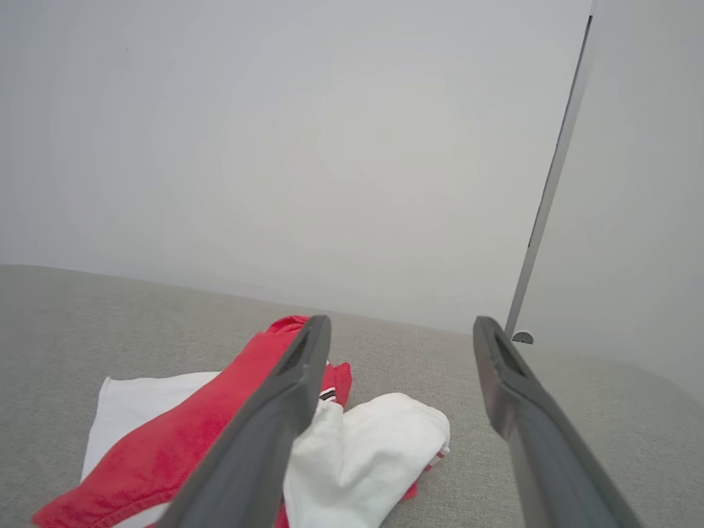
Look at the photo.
how far is it pixel (x=156, y=149) to pixel (x=686, y=153)
(in centimeters) Roughly is fine.
Answer:
Pixel (x=156, y=149) and pixel (x=686, y=153) are 93 centimetres apart.
Estimate how far from the lens pixel (x=397, y=243) is. (in centimeters) Roughly is fine.
Answer:
The camera is separated from pixel (x=397, y=243) by 67 centimetres.
Give me the range from the camera to pixel (x=686, y=153). (in centimeters) Roughly is fine.
Answer:
The scene depth at pixel (x=686, y=153) is 52 centimetres.
Looking at this photo, is pixel (x=61, y=210) or pixel (x=697, y=446) farther from where the picture was taken?
Answer:
Ranking pixel (x=61, y=210) and pixel (x=697, y=446) by depth, the farther comes out as pixel (x=61, y=210).
Pixel (x=468, y=158) and pixel (x=697, y=446): distance? (in centimeters) Roughly is fine.
Answer:
The vector from pixel (x=468, y=158) to pixel (x=697, y=446) has a length of 48 centimetres.
Please determine how far apart pixel (x=397, y=243) and pixel (x=445, y=225) are. (in centimeters) Roughly is fine.
Answer:
The straight-line distance between pixel (x=397, y=243) and pixel (x=445, y=225) is 9 centimetres.
